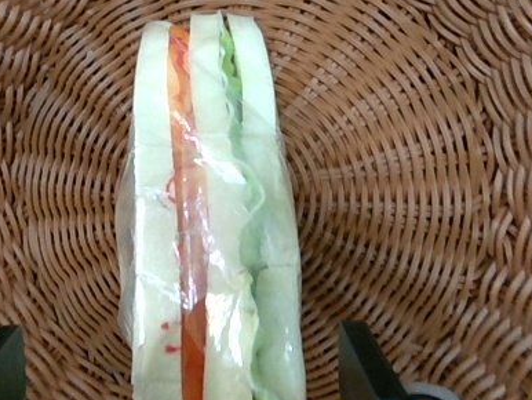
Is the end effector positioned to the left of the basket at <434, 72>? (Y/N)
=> Y
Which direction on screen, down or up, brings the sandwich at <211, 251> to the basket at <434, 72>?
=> up
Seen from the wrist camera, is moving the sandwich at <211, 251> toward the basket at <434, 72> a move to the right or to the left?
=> right
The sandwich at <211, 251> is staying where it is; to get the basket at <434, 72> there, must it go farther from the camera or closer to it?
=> closer
